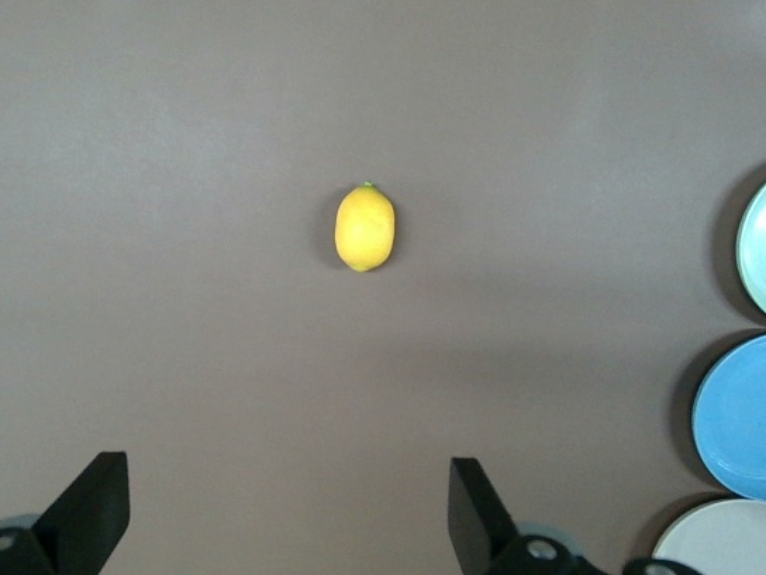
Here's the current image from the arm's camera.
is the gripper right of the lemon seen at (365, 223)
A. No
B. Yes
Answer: A. No
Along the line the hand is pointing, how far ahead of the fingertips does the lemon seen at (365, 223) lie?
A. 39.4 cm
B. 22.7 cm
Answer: A. 39.4 cm
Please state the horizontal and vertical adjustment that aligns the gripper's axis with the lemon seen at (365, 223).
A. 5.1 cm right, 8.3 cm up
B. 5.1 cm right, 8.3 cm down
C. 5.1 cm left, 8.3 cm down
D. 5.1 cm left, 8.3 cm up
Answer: A. 5.1 cm right, 8.3 cm up
